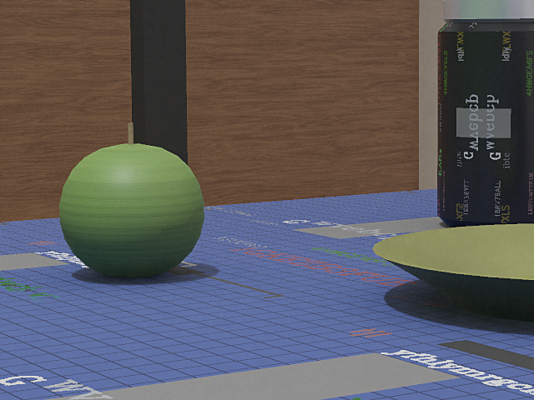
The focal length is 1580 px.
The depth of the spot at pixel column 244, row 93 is four hundred seventy centimetres.
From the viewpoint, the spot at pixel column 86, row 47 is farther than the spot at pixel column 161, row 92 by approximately two hundred fourteen centimetres.
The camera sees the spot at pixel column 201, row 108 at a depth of four hundred sixty centimetres.
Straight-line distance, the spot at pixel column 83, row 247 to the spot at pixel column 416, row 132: four hundred forty-eight centimetres.
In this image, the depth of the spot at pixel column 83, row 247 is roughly seventy-two centimetres.
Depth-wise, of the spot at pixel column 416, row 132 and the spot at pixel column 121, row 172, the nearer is the spot at pixel column 121, row 172.
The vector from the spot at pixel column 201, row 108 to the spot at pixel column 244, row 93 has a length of seventeen centimetres.
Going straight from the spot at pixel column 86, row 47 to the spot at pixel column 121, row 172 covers three hundred sixty-six centimetres.
